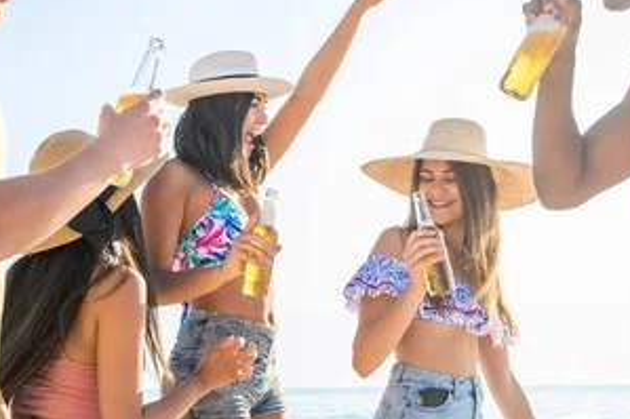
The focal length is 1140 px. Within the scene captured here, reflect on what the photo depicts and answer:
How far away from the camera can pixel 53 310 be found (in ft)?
11.1

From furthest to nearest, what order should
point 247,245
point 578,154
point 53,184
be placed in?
1. point 247,245
2. point 578,154
3. point 53,184

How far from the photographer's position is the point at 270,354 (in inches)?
177

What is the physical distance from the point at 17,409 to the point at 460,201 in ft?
7.66

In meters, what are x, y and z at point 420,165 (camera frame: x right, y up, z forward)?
(0.46, 0.19, 5.07)

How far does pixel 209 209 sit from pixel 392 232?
74 cm

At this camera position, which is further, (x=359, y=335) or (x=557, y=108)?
(x=359, y=335)

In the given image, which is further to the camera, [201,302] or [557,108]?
[201,302]

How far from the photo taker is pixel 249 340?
174 inches

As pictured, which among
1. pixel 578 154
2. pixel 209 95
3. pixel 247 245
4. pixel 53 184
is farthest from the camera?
pixel 209 95

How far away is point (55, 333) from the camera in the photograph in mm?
3389

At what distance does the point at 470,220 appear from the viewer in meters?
4.95

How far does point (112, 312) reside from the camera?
3.40 metres

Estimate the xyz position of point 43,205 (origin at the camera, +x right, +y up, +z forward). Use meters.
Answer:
(-0.51, 0.01, 2.12)

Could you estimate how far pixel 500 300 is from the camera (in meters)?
4.90

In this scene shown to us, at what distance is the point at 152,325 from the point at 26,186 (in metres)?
1.74

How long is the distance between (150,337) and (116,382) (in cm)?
44

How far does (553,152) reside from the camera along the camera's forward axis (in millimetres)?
3211

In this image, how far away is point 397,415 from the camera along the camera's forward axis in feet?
14.3

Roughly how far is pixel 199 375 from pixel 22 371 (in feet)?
1.85

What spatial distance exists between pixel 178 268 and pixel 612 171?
6.26 ft

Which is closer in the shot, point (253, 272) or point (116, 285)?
point (116, 285)

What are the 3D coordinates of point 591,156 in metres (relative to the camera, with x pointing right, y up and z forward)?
(0.76, 0.14, 3.20)
